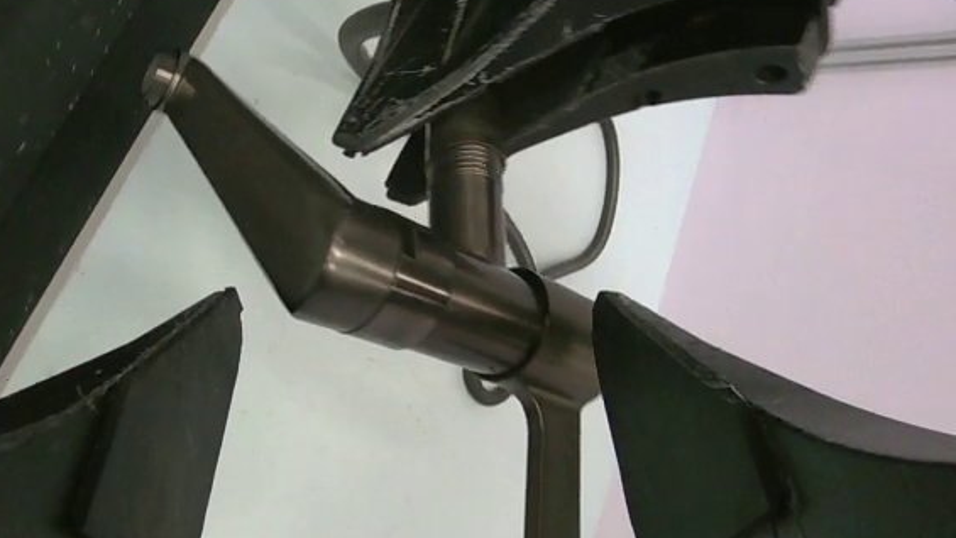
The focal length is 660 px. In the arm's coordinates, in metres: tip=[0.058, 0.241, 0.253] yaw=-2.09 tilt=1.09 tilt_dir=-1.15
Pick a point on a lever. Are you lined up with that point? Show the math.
Lever: at (356, 269)
Spot straight below the gripper: (416, 297)
Error right in the picture: about -0.022 m
Error up in the picture: about 0.010 m
Picture right, in the arm's axes = (cos(yaw), sin(yaw)) = (cos(-2.09), sin(-2.09)) = (-0.496, -0.868)
Picture up, in the arm's axes = (-sin(yaw), cos(yaw)) = (0.868, -0.496)
Move = error right * picture right + error up * picture up = -0.022 * (-0.496, -0.868) + 0.010 * (0.868, -0.496) = (0.020, 0.014) m
New position = tip + move = (0.058, 0.241) + (0.020, 0.014) = (0.078, 0.255) m
Distance to move = sqrt(0.020^2 + 0.014^2) = 0.024 m
Lined up (within 0.02 m)? 0.024 >= 0.02, so no
